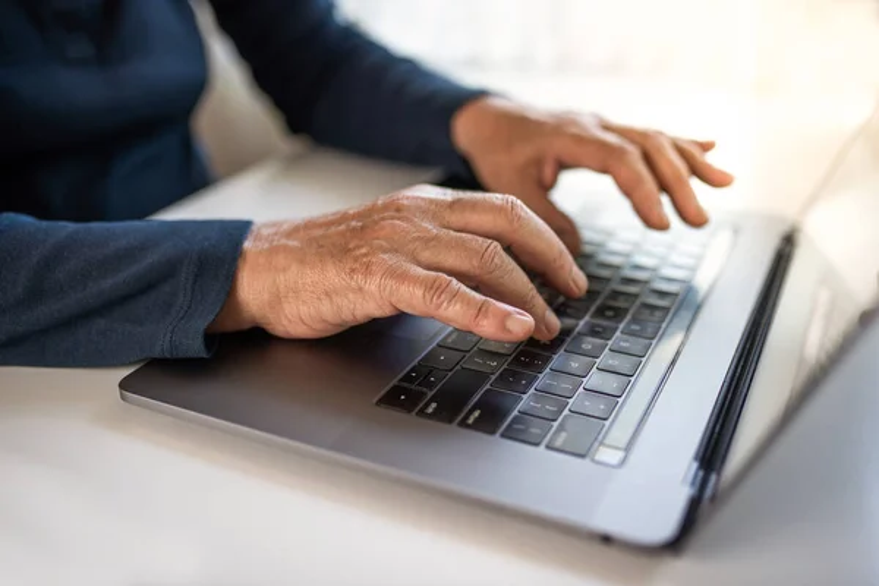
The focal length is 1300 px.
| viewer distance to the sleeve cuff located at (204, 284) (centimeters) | 73 |
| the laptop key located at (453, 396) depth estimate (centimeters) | 68 |
